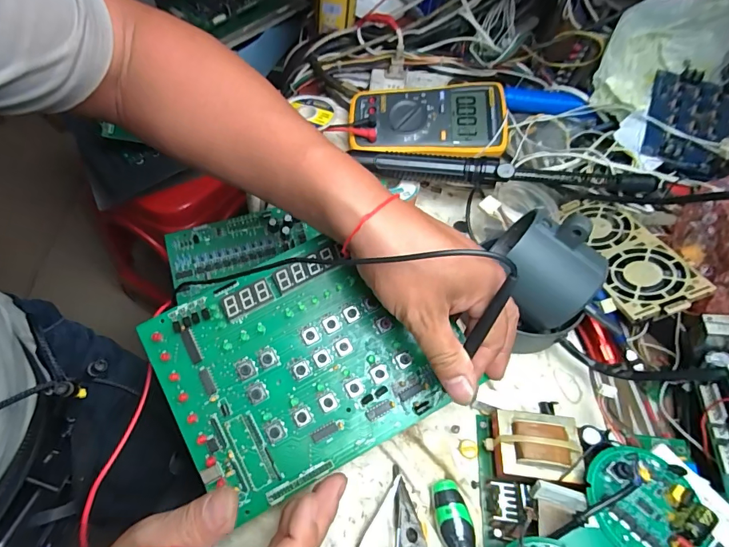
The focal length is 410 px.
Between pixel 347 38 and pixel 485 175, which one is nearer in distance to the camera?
pixel 485 175

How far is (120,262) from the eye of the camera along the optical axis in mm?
960

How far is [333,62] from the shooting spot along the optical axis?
1.946 feet

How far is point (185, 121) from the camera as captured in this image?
0.27 meters

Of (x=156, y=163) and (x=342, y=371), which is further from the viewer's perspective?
(x=156, y=163)

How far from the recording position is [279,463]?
11.38 inches

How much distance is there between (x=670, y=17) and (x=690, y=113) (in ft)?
0.39

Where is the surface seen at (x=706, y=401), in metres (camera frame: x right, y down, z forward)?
(0.263, 0.099, 0.355)

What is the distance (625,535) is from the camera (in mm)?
284

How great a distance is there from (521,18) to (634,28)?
0.685 feet

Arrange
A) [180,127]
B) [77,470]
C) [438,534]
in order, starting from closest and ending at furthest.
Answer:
[180,127], [438,534], [77,470]

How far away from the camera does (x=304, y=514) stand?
220 mm

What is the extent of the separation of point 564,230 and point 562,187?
0.436 ft

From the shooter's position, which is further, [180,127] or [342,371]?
[342,371]

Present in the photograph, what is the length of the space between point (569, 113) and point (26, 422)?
659 millimetres

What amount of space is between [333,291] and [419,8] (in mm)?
554

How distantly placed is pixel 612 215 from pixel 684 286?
3.81 inches

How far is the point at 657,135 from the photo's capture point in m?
0.47

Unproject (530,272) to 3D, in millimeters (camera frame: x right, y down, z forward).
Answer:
(134, -1, 358)

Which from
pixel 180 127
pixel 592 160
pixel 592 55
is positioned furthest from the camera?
pixel 592 55

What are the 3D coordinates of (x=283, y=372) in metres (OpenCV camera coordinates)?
(-0.062, 0.074, 0.304)

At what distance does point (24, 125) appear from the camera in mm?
1281

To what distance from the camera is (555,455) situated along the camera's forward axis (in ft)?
1.04
